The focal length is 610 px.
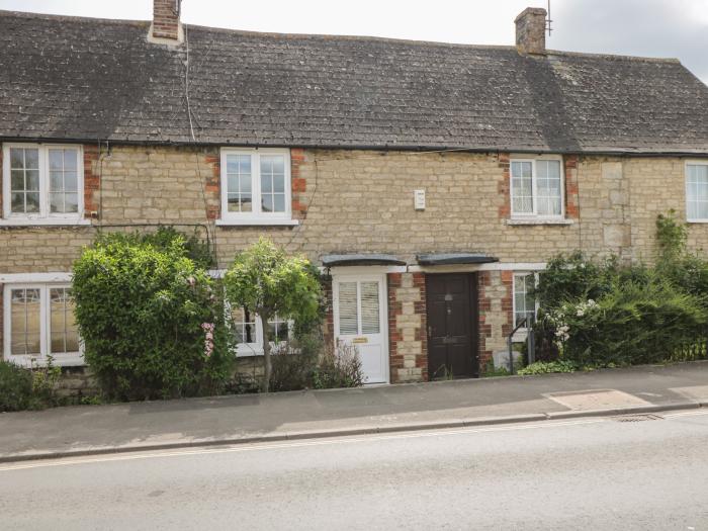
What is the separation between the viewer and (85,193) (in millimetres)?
11680

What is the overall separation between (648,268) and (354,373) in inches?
285

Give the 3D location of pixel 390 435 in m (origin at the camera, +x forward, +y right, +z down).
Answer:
(8.09, 0.49, 2.26)

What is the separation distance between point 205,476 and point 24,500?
5.58ft

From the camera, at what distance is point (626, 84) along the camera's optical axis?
15859 millimetres

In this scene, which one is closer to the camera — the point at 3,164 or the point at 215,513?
the point at 215,513

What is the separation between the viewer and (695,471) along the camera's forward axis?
6.05m

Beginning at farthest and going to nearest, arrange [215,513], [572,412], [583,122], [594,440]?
[583,122], [572,412], [594,440], [215,513]

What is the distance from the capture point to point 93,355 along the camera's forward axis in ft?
32.7

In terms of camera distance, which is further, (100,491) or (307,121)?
(307,121)

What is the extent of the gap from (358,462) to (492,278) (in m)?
7.37

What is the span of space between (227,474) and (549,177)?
10318mm

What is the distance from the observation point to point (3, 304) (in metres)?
11.3

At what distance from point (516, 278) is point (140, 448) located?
886 centimetres

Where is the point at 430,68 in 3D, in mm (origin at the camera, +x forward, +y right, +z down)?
(14945, 1877, -4849)

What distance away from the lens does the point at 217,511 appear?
5355 mm

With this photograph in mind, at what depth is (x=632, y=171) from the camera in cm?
1409

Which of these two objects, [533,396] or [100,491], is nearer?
[100,491]

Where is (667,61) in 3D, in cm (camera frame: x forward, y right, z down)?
(1705, 878, -573)

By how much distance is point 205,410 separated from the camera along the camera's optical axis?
31.1 ft

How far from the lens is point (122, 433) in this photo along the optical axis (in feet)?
27.2

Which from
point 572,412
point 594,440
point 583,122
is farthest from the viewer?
point 583,122

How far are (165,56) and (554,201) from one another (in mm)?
9348
